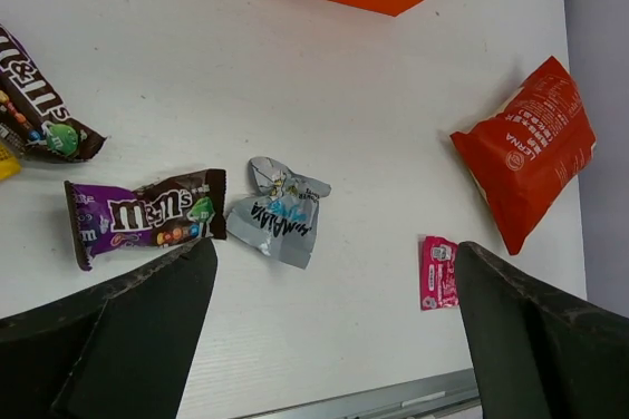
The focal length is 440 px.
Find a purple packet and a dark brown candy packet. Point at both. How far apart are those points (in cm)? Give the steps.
Purple packet: pixel (146, 217), depth ≈ 31.8 cm
Dark brown candy packet: pixel (34, 101), depth ≈ 28.6 cm
Offset in the image plane ≈ 9.9 cm
Depth offset = 31.8 - 28.6 = 3.2 cm
Straight-line distance = √(offset in the image plane² + depth offset²) = √(9.9² + 3.2²) = 10.4 cm
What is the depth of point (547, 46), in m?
0.799
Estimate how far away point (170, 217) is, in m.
0.341
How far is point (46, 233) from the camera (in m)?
0.305
